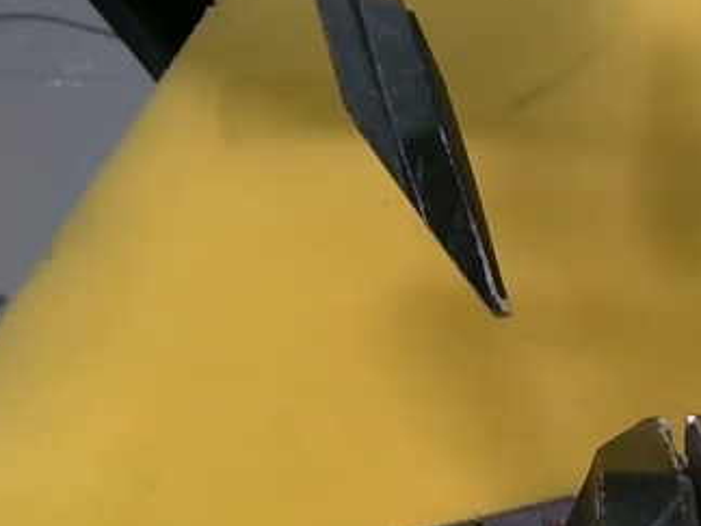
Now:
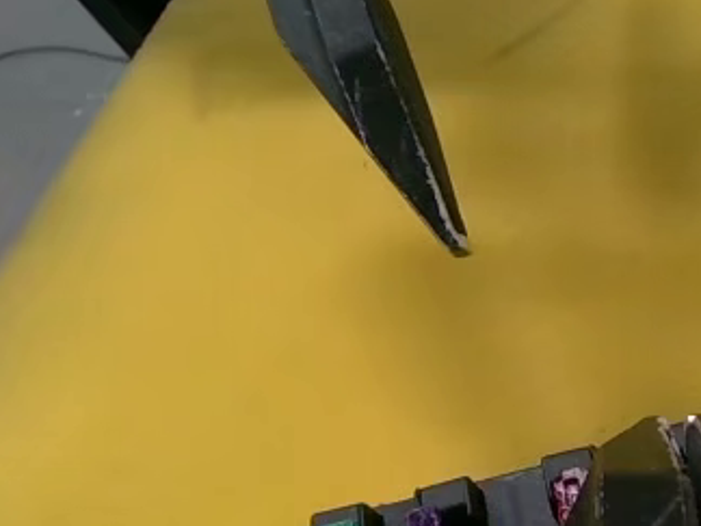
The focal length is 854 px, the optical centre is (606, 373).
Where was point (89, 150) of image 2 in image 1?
[119, 167]
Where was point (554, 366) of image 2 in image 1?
[566, 410]
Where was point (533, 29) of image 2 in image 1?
[553, 84]
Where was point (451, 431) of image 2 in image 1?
[469, 466]
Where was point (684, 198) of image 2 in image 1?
[690, 258]
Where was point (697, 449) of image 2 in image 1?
on the gripper
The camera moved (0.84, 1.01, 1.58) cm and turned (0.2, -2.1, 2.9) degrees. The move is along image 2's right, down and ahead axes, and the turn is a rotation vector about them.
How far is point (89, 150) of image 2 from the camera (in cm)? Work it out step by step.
In image 1: (119, 167)
Lens distortion: too large to triangulate
Depth ≈ 23.4 cm
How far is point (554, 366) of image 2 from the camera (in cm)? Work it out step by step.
In image 1: (566, 410)
Lens distortion: small
Without the rotation = (566, 410) rotated by (-0.2, 2.1, -2.9) degrees = (599, 414)
Parallax in y = 414 − 366 = 48 px
Pixels from centre = 414 − 373 = 41 px
Depth = (focal length × move down − pixels from centre × move ahead) ÷ parallax = (854 × 1.01 − 41 × 1.58) ÷ 48 = (862.54 − 64.78) ÷ 48 = 797.76 ÷ 48 = 16.6 cm
